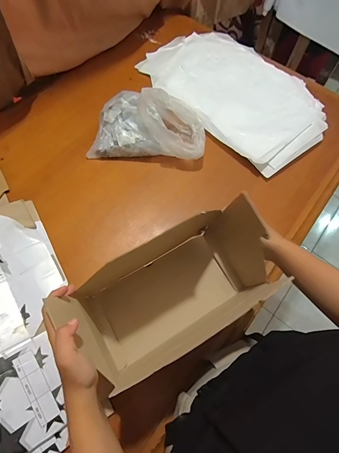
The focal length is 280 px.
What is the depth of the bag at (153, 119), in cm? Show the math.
Endpoints: (86, 153), (203, 154)
Real span ≈ 27.9 cm
Apparent span = √((203 − 86)² + (154 − 153)²) = 117 px
Depth = focal length × real span / apparent span = 280 × 27.9 / 117 = 66.8 cm
